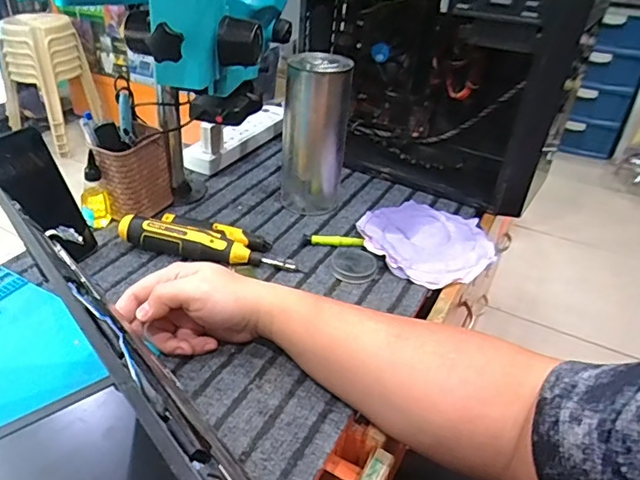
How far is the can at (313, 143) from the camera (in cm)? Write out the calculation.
Edge pixels: (320, 51), (307, 214)
Actual size: about 21.6 cm
Size in the image = sqrt((320 - 307)^2 + (214 - 51)^2) = 164 px
Focal length: about 520 px
Distance from the camera = focal length * actual size / size in the image = 520 * 21.6 / 164 = 68.5 cm
